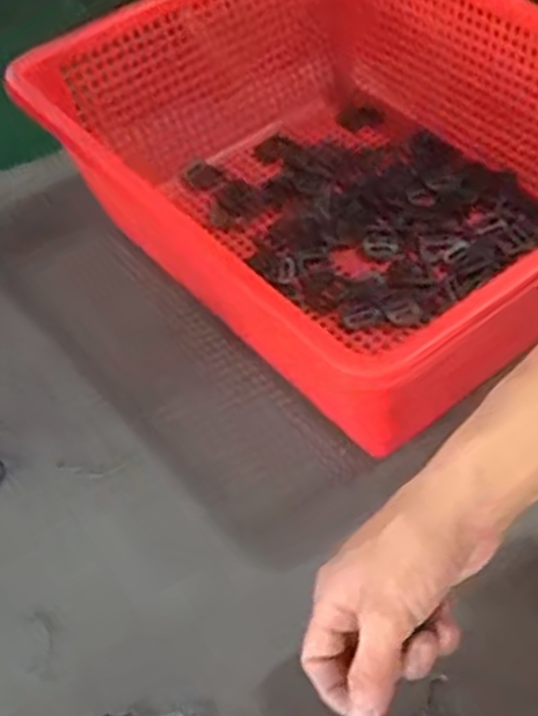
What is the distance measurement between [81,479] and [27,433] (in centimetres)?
5.1

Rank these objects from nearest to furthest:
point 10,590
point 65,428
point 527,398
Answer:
point 527,398 → point 10,590 → point 65,428

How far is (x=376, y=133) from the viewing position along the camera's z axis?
73.3 cm

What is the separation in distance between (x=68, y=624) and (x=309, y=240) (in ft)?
1.054

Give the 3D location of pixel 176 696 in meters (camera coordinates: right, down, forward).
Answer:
(-0.048, 0.176, 0.451)

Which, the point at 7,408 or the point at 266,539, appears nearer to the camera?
the point at 266,539

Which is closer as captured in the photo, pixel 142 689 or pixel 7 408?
pixel 142 689

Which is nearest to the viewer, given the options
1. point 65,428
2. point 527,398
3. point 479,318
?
point 527,398

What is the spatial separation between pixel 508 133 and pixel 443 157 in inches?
2.24

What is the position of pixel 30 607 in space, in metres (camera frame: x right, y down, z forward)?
(-0.131, 0.138, 0.489)

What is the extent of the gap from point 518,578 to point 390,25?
1.518 ft

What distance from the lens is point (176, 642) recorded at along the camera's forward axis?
472 mm

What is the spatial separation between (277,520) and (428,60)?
39.6cm

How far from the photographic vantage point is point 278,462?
53.9cm

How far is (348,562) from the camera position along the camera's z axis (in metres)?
0.382

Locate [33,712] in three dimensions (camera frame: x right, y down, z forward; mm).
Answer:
(-121, 183, 454)

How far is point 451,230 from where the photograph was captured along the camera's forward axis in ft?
2.106

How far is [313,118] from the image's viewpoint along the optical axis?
75.8 centimetres

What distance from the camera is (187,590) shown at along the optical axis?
19.42 inches

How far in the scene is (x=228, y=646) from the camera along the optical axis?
1.534ft

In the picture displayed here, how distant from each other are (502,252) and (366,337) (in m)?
0.118

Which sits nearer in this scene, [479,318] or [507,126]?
[479,318]

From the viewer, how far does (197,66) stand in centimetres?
69.9
